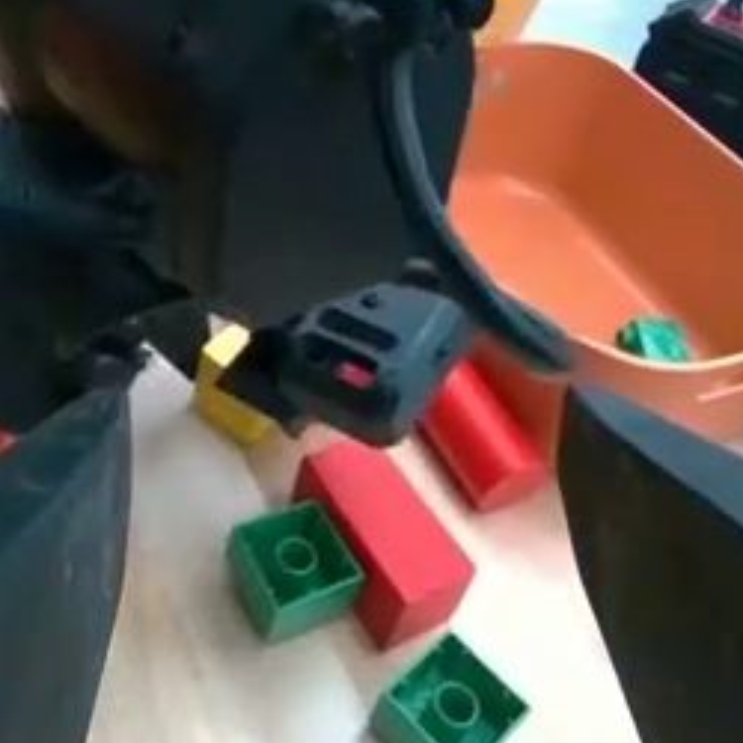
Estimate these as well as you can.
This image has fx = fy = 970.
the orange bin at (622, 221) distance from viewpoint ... 47 cm
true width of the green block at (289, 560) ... 4 cm
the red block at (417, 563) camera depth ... 30 cm
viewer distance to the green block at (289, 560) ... 31 cm
